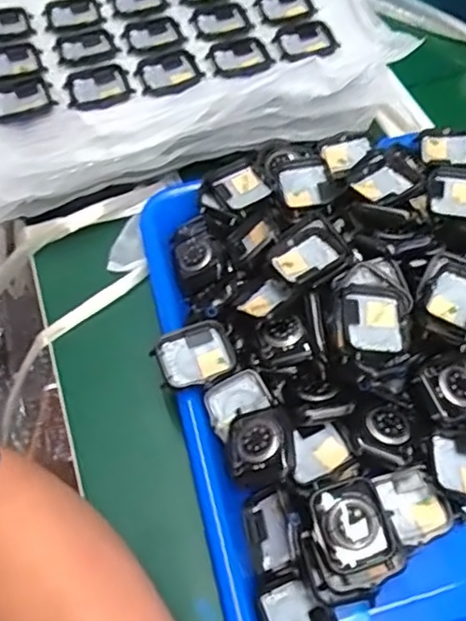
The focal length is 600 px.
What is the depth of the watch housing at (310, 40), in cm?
48.6
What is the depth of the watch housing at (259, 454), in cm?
33.4
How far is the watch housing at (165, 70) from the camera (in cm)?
46.0
